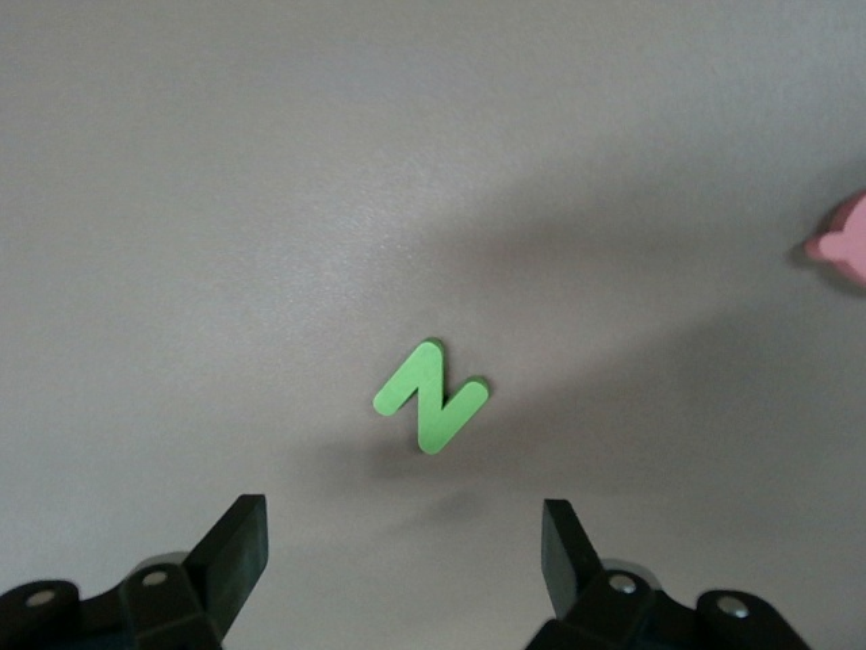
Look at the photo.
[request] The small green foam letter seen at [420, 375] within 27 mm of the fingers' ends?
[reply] no
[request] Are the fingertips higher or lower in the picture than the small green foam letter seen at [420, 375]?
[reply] lower
